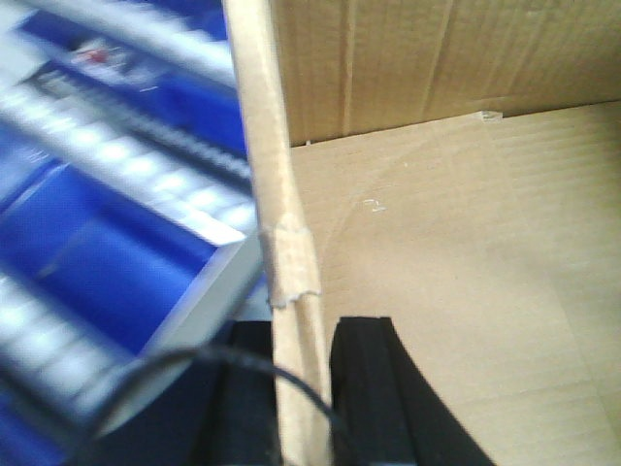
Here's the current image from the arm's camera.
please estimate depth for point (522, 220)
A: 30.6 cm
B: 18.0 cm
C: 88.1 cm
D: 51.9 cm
A
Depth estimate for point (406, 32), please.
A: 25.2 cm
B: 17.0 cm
A
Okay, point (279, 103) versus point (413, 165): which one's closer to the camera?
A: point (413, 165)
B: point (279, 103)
B
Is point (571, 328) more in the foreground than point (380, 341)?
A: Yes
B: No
B
